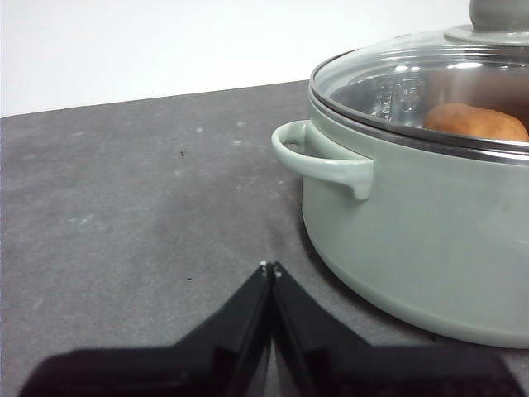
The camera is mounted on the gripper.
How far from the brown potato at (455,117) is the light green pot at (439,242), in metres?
0.148

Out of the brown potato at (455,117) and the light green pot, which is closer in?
light green pot

